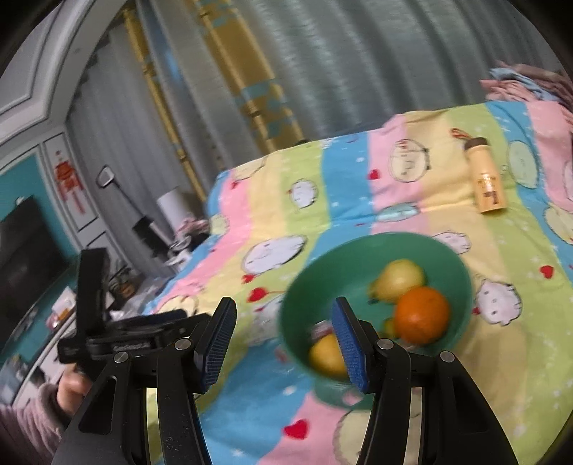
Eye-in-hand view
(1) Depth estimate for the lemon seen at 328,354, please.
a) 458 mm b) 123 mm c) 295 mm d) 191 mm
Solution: d
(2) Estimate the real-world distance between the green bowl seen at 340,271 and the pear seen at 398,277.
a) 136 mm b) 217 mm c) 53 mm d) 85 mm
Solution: d
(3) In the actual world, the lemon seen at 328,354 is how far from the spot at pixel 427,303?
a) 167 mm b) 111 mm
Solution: b
